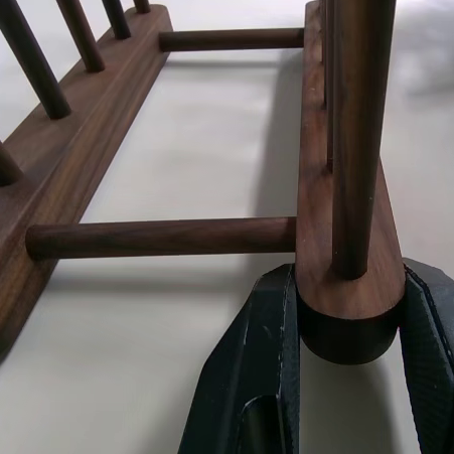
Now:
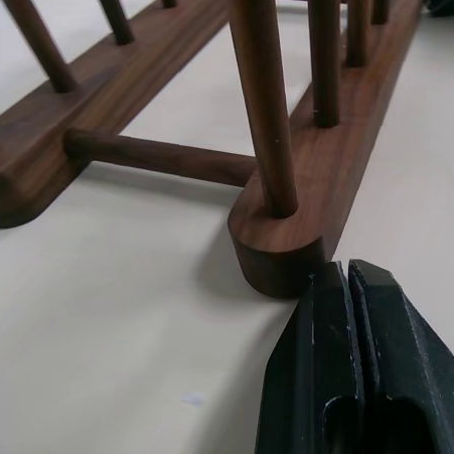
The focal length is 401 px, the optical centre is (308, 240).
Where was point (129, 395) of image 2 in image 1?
out of view
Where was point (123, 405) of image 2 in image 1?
out of view
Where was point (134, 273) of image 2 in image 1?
[154, 383]
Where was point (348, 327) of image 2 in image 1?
on the gripper
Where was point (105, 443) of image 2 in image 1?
out of view
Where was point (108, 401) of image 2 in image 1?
out of view
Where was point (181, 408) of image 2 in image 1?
out of view
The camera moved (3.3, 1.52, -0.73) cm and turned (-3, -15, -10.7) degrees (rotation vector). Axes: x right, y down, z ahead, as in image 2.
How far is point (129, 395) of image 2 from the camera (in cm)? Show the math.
Match in image 1: out of view, so can't triangulate
Estimated depth: about 9.2 cm
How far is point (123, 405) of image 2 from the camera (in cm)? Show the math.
Match in image 1: out of view, so can't triangulate
Estimated depth: about 9.0 cm
